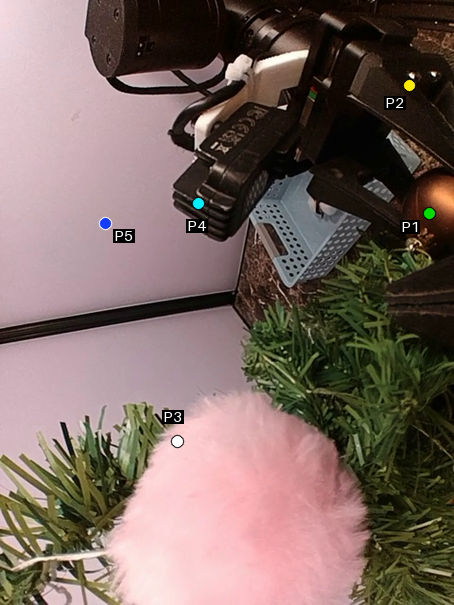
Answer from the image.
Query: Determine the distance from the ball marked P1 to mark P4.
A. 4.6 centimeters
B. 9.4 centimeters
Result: B.
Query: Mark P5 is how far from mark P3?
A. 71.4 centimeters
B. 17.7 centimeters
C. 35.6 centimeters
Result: A.
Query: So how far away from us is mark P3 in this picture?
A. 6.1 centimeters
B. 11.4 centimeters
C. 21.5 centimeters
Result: A.
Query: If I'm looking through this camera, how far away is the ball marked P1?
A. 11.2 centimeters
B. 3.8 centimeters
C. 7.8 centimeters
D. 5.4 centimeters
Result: A.
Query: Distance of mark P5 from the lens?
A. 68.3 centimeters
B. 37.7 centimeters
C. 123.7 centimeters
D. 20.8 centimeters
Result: A.
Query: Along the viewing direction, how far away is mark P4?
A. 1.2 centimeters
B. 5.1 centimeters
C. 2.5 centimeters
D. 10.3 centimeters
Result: D.
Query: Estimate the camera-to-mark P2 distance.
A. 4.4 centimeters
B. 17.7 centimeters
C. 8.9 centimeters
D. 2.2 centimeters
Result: C.
